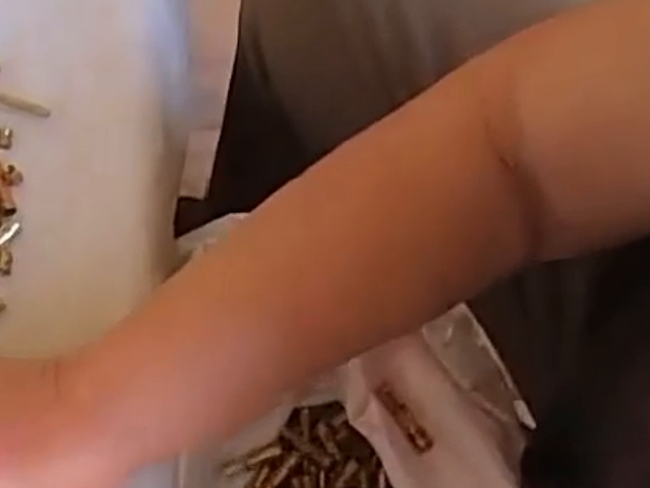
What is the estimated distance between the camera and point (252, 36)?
588 millimetres

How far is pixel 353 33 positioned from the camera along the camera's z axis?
58.5 cm

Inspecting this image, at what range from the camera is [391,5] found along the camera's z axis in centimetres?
57.8

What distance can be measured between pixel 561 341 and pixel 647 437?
11.7 centimetres

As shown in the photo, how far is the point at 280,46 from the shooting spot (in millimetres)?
590

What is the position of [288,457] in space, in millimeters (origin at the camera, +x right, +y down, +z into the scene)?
(-24, 133, 600)

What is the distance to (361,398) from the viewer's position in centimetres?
51.6

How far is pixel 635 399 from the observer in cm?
36.2

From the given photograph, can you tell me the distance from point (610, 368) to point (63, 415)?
219 millimetres

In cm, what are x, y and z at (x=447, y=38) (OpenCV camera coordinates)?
(7.3, -12.4, 58.3)

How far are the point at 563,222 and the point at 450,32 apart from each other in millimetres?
197

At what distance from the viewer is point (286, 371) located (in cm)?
40.9

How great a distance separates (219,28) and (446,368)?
837 mm

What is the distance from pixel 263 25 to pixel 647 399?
13.17 inches

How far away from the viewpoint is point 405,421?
52.4 cm

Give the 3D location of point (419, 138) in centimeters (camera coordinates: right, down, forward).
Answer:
(3.7, -4.3, 38.8)

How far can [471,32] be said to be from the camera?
0.58m
